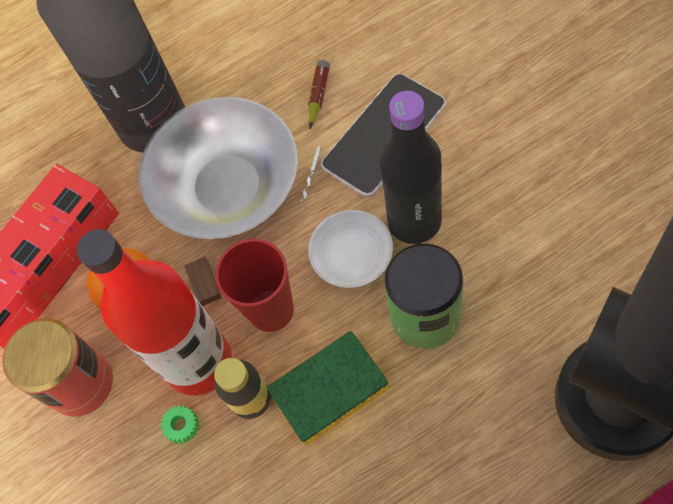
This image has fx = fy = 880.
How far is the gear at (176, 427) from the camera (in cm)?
88.0
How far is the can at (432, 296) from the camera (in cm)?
82.1
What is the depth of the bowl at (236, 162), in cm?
97.8
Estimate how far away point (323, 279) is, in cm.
96.4
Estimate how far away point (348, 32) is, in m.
1.09
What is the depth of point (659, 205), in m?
0.95
